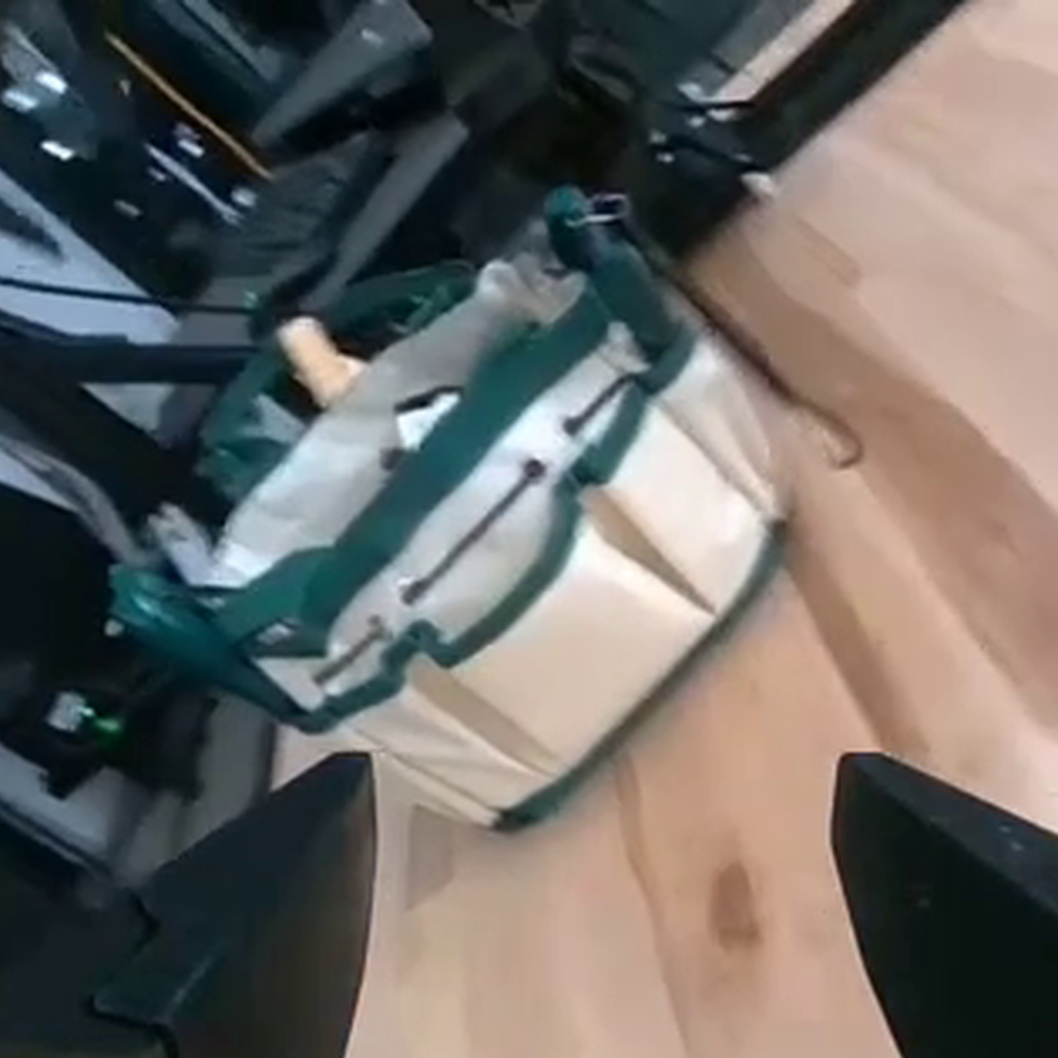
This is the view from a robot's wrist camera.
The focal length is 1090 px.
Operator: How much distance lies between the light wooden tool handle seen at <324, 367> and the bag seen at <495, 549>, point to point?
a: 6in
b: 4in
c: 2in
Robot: a
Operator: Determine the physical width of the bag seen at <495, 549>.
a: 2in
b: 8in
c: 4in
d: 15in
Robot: b
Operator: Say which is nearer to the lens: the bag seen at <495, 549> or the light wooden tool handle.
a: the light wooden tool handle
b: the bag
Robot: b
